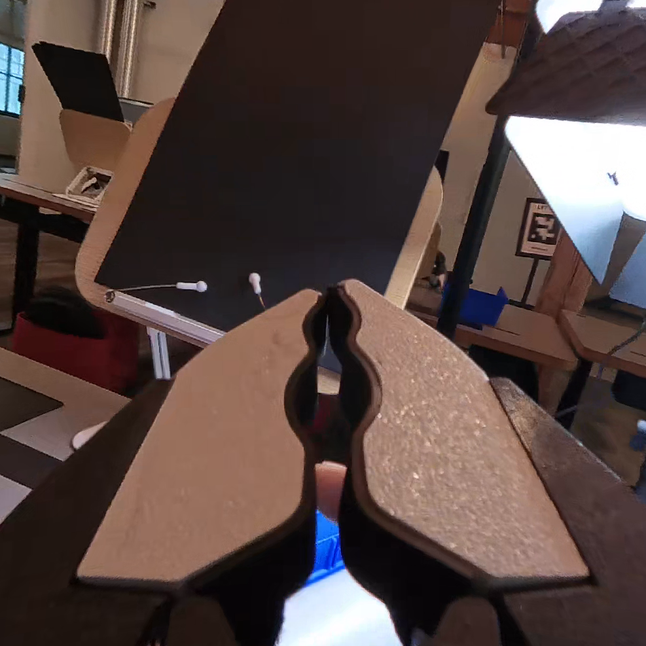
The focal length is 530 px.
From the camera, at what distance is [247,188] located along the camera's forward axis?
516 millimetres

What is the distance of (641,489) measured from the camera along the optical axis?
1.688 ft

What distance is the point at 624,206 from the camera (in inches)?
18.48

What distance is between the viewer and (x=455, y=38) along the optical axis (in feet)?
1.639

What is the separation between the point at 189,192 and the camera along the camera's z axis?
1.750 feet

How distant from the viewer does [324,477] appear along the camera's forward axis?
291mm

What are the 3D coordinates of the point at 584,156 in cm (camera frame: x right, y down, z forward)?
(19.5, -12.4, 38.8)

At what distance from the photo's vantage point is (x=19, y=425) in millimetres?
559

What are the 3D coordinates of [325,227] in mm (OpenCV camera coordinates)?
(3, -88, 485)

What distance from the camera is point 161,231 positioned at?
0.531 metres

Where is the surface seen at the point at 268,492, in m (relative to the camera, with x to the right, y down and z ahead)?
(-0.007, 0.024, 0.074)

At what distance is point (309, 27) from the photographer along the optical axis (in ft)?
1.788
